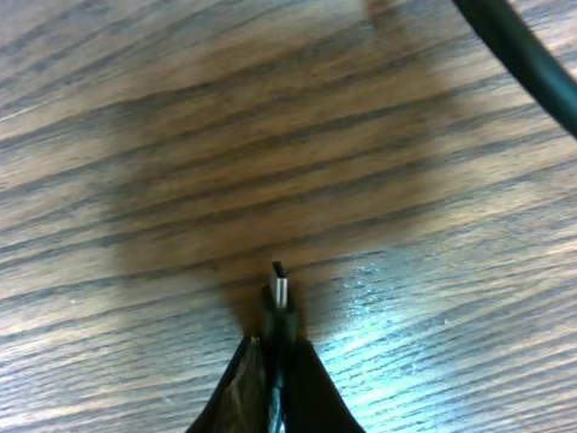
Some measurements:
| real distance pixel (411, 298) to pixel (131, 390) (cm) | 7.7 |
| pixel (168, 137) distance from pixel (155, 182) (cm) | 1.0 |
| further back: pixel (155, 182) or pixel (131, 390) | pixel (131, 390) |
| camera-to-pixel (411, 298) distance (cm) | 9.2 |
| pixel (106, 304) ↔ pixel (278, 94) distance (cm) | 6.4 |
